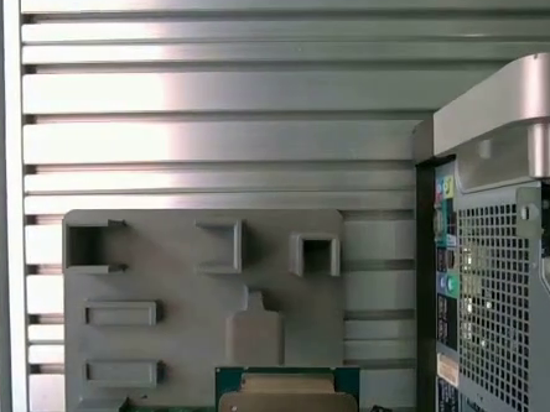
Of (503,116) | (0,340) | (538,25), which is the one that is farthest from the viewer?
(538,25)

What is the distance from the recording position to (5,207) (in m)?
0.38

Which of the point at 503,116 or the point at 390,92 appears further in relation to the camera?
the point at 390,92

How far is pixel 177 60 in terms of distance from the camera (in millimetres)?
390

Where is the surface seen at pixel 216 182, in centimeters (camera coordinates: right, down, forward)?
(-4.6, -1.8, 38.7)

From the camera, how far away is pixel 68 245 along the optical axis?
336 millimetres

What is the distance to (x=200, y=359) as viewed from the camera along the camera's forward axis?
1.222 ft

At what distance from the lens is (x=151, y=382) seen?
357 mm

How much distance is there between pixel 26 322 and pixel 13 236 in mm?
69

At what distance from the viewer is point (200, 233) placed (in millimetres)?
377

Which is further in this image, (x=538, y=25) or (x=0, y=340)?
(x=538, y=25)

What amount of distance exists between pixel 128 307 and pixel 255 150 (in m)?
0.15

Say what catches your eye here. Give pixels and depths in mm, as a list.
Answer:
- big open computer box (508, 314): 268 mm
- silver bench (234, 67): 392 mm
- gray tray (171, 349): 372 mm

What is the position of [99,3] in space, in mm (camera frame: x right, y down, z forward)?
(-137, -159, 391)

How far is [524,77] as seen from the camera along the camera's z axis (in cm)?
23.4

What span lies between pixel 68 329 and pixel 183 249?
11.0 centimetres

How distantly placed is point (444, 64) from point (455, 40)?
0.072ft

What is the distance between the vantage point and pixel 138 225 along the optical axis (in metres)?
0.38
